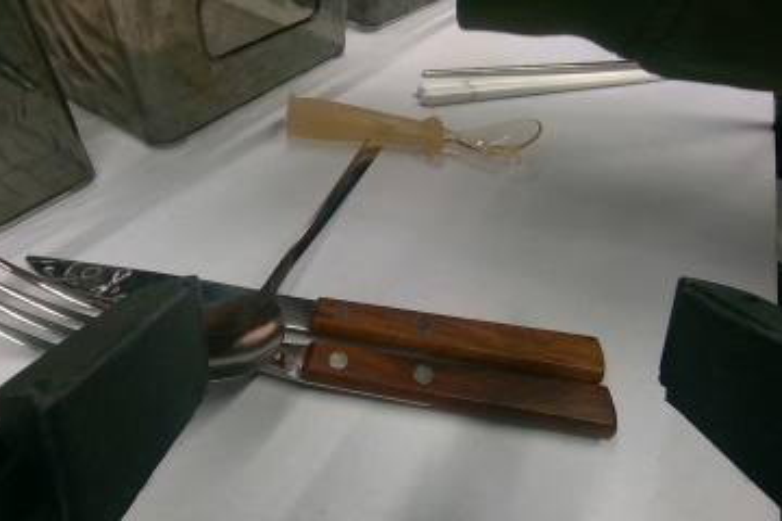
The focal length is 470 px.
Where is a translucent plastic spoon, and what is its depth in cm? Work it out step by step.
Location: (409, 129)
Edges: (288, 117), (533, 141)
Span in the image = √((533 - 288)² + (141 - 117)²) = 246 px
Real span ≈ 13.3 cm
Distance from the camera = focal length × real span / span in the image = 470 × 13.3 / 246 = 25.4 cm
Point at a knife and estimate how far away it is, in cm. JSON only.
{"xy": [452, 335], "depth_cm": 15.6}
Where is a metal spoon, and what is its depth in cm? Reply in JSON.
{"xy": [246, 326], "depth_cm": 13.7}
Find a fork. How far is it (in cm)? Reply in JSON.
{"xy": [27, 294], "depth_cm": 15.6}
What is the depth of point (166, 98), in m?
0.208
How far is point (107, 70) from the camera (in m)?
0.202
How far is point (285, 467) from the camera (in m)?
0.133
